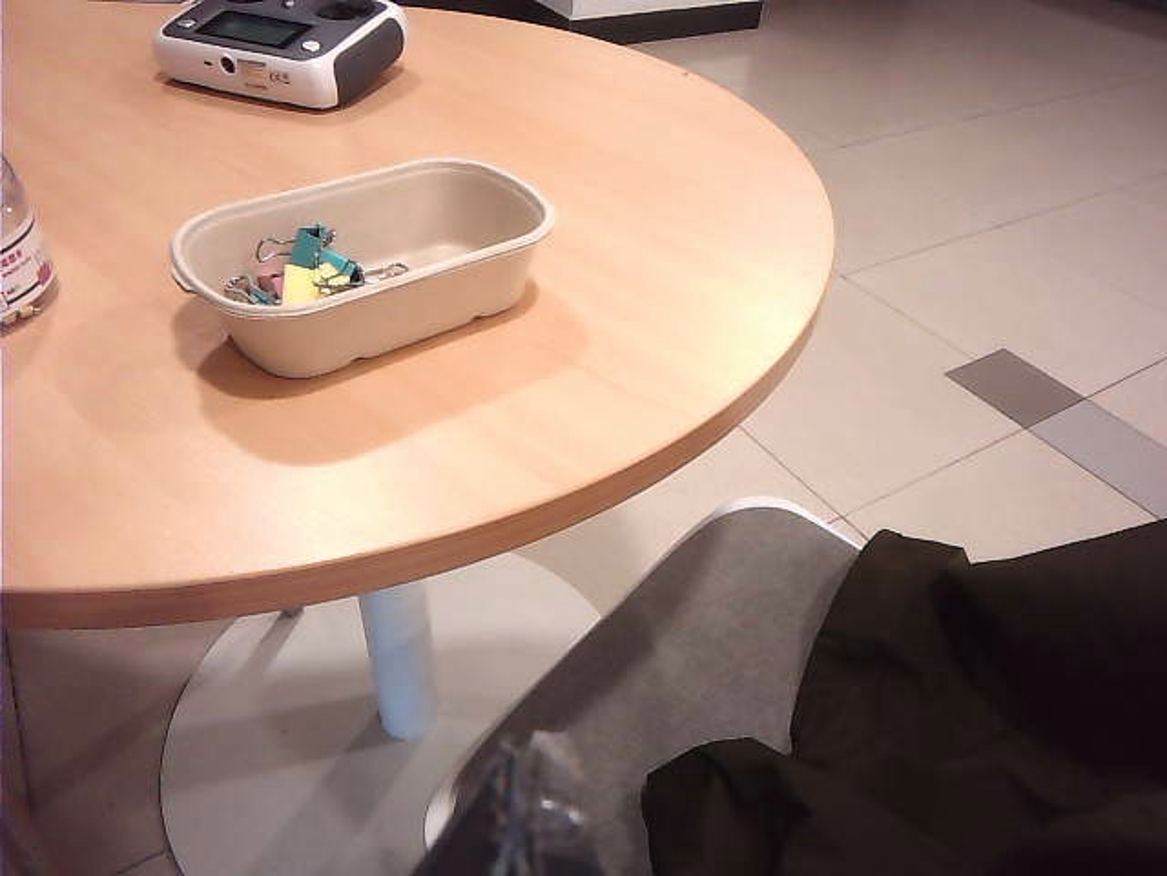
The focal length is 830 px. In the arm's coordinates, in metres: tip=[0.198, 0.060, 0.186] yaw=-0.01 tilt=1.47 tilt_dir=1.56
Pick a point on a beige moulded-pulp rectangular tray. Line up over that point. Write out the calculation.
Beige moulded-pulp rectangular tray: at (456, 219)
Where the gripper would land: below the picture
Offset right in the picture ≈ -0.082 m
Offset up in the picture ≈ 0.422 m
Picture right, in the arm's axes = (cos(yaw), sin(yaw)) = (cos(-0.01), sin(-0.01)) = (1.000, -0.010)
Picture up, in the arm's axes = (-sin(yaw), cos(yaw)) = (0.010, 1.000)
Move = offset right × picture right + offset up × picture up = -0.082 × (1.000, -0.010) + 0.422 × (0.010, 1.000) = (-0.078, 0.423) m
Target = tip + move = (0.198, 0.060) + (-0.078, 0.423) = (0.120, 0.483) m
Length of the move = √((-0.078)² + 0.423²) = 0.430 m
Lined up before moving (within 0.02 m)? 0.430 ≥ 0.02, so no
